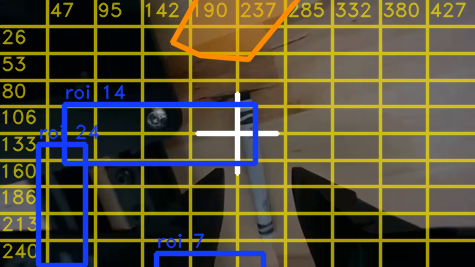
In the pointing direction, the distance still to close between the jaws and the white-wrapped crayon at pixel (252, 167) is two centimetres.
